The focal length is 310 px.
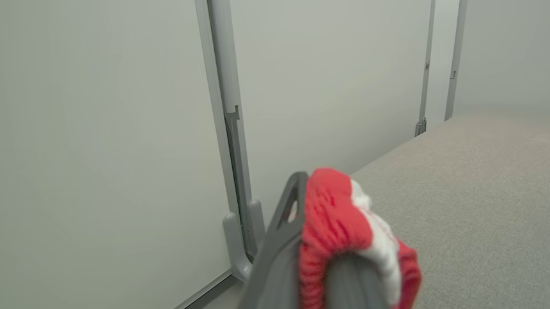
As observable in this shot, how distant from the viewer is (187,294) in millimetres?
762

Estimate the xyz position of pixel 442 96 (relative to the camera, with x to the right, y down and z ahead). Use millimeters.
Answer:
(819, -287, 1440)

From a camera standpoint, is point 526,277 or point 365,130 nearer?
point 526,277

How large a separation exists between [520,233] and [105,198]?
0.685 m

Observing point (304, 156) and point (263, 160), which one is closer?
point (263, 160)

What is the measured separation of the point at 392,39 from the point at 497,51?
47.1 centimetres

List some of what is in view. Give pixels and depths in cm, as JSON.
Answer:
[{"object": "fabric", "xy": [333, 225], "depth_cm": 6.8}]

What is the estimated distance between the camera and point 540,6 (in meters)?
0.988

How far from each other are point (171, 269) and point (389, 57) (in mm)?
1003

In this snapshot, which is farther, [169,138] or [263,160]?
[263,160]

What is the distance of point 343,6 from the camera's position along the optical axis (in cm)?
89.6

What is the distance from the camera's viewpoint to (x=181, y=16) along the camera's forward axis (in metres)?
0.612

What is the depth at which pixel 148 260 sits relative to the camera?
676mm

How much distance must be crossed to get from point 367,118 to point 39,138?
948mm

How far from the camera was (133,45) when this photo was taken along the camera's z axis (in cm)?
56.8

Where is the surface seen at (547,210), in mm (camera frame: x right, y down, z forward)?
(452, 93, 454)

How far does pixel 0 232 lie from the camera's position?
19.63 inches

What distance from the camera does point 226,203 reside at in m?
0.786
